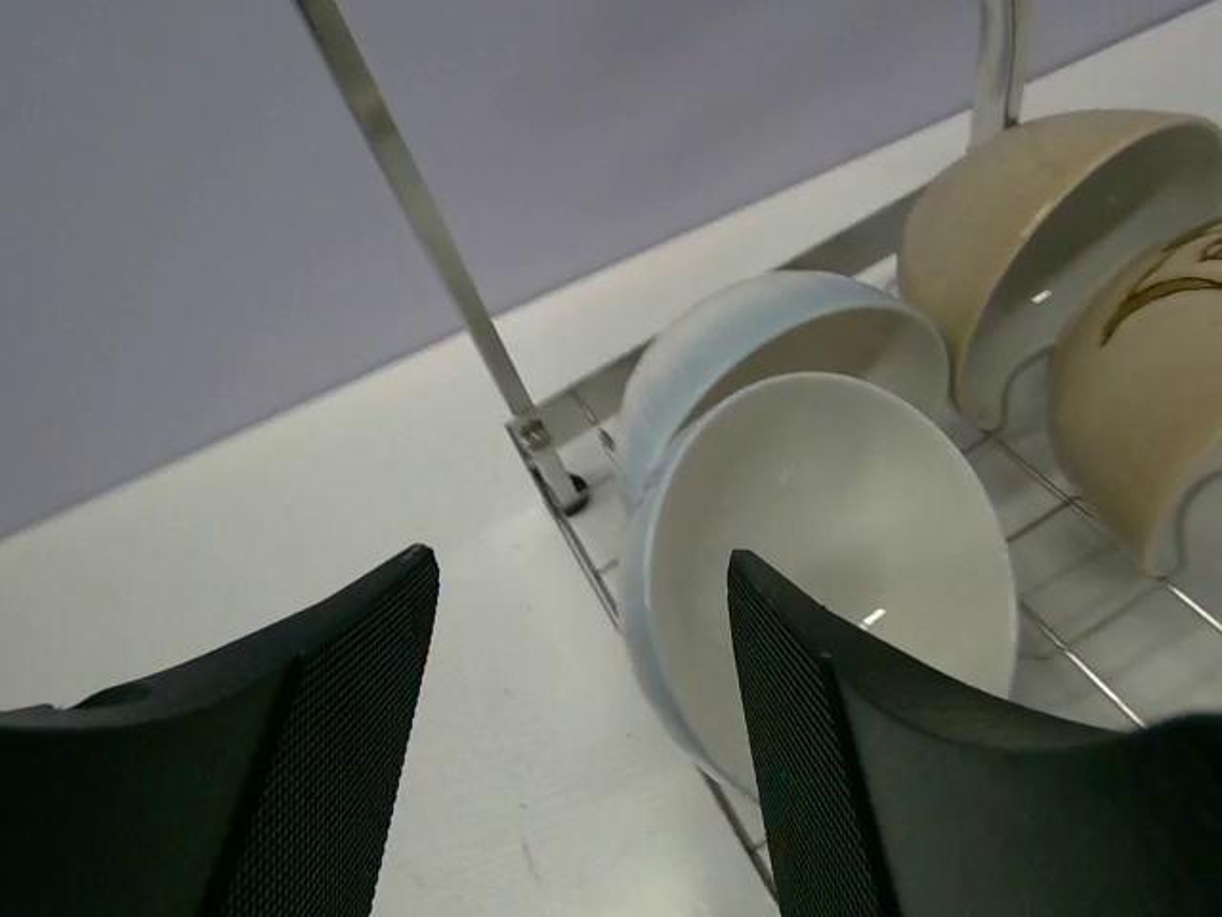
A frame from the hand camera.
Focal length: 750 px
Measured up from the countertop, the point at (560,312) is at 0.0 cm.
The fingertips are 17.6 cm off the countertop.
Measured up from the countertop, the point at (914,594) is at 8.2 cm.
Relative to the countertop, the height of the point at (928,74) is 3.5 cm.
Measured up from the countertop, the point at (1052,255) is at 8.3 cm.
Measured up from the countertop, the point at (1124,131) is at 14.4 cm.
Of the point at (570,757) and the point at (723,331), the point at (570,757) is lower.
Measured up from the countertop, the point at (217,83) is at 18.4 cm.
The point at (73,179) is 17.3 cm above the countertop.
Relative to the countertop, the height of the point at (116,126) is 18.5 cm.
